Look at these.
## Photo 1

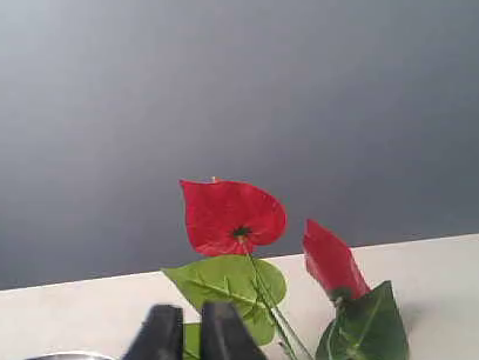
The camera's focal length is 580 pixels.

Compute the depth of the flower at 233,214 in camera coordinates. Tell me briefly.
Depth: 54.1 cm.

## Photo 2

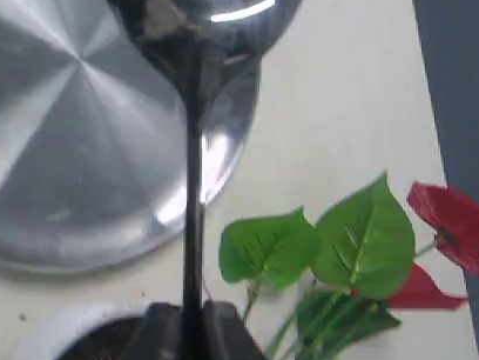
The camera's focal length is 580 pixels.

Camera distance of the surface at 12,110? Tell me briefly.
31.3 cm, roughly.

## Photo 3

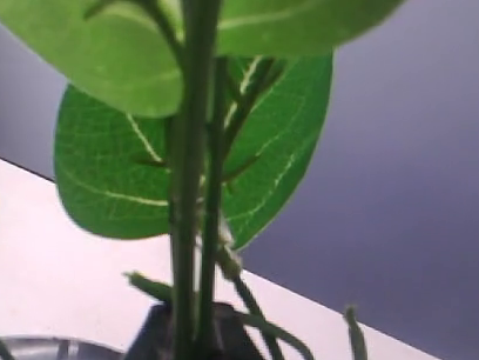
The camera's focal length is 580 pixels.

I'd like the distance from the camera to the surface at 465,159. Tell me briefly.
Around 75.4 cm.

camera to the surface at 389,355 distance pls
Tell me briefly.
The camera is 51.6 cm from the surface at 389,355.

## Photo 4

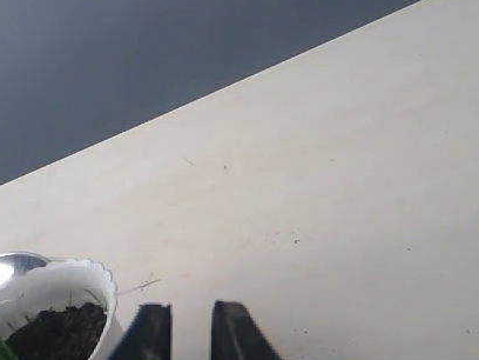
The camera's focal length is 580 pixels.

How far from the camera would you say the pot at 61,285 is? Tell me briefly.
Looks like 34.8 cm.

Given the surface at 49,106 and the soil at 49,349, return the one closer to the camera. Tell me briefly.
Looks like the soil at 49,349.

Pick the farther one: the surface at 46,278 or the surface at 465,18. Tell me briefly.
The more distant is the surface at 465,18.

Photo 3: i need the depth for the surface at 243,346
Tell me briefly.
Estimated at 9.6 cm.

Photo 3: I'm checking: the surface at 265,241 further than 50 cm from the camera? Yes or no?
yes

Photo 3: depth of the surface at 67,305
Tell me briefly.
It's about 51.2 cm away.

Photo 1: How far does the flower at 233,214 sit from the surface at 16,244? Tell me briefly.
73.3 cm or so.

